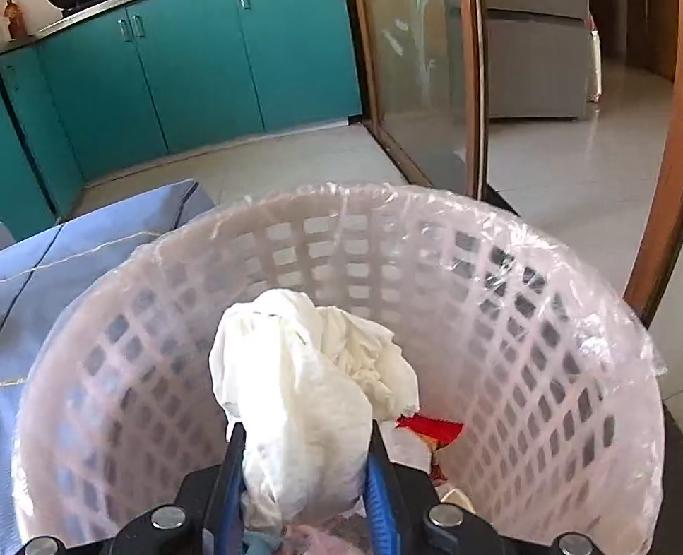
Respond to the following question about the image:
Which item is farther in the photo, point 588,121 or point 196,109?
point 588,121

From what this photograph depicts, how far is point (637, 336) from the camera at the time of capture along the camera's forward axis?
0.504 ft

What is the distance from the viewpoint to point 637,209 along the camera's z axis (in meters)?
1.19

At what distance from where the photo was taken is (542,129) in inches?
67.71

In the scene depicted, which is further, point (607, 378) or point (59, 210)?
point (59, 210)

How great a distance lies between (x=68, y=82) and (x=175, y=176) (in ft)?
2.15

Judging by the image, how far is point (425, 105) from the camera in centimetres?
107.3

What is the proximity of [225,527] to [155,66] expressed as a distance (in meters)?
1.83

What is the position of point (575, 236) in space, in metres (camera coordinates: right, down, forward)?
(0.644, -0.127, 1.074)

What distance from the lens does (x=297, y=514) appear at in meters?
0.09

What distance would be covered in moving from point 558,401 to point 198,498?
19.7 centimetres

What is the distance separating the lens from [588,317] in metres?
0.18

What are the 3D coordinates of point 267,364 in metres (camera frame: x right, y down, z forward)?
(-0.019, 0.022, 0.108)

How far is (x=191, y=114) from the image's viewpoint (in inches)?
64.97

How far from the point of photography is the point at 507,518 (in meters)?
0.23

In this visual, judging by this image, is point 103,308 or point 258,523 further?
point 103,308

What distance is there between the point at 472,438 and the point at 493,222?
6.38 inches

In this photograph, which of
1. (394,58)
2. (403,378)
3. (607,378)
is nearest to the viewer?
(403,378)

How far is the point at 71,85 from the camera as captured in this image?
4.689 feet

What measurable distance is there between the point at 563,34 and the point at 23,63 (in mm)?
2194

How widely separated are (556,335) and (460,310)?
0.08m

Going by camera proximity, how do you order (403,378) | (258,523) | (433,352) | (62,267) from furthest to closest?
1. (62,267)
2. (433,352)
3. (403,378)
4. (258,523)

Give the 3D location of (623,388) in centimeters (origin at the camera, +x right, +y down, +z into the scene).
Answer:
(11.8, 4.2, 14.8)
